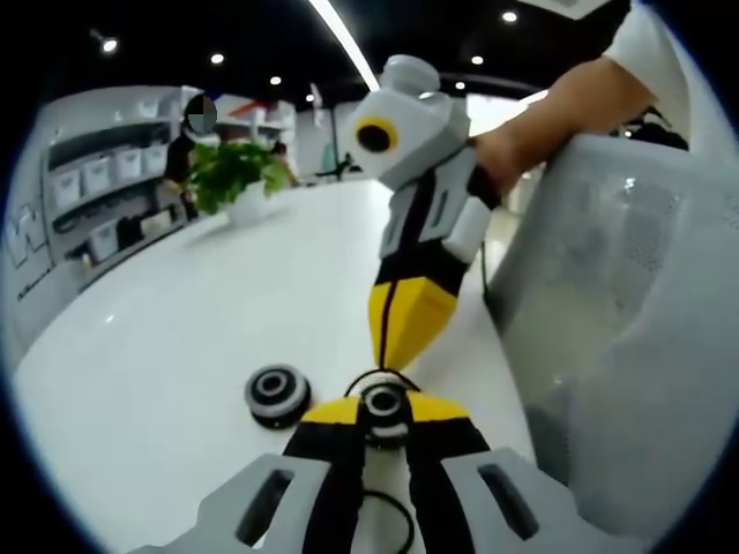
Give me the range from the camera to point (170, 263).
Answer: roughly 44.6 centimetres
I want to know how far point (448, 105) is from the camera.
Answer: roughly 11.8 centimetres
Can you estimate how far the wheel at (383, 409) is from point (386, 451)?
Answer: roughly 2.6 centimetres
